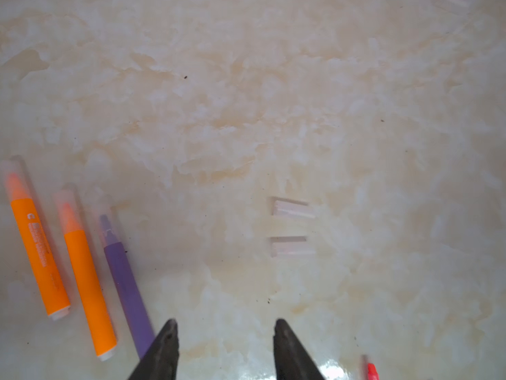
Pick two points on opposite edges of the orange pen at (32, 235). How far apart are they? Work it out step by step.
Actual size ≈ 14.2 cm
Edge pixels: (6, 160), (61, 317)
Size in pixels = √((61 - 6)² + (317 - 160)²) = 166 px
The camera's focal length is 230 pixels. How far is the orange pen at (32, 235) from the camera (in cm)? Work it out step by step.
Distance = focal length × actual size / size in pixels = 230 × 14.2 / 166 = 19.7 cm
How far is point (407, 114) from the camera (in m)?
0.257
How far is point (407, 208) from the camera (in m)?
0.234
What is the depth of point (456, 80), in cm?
27.2
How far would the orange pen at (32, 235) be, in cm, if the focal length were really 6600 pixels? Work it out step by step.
Distance = focal length × actual size / size in pixels = 6600 × 14.2 / 166 = 564.6 cm
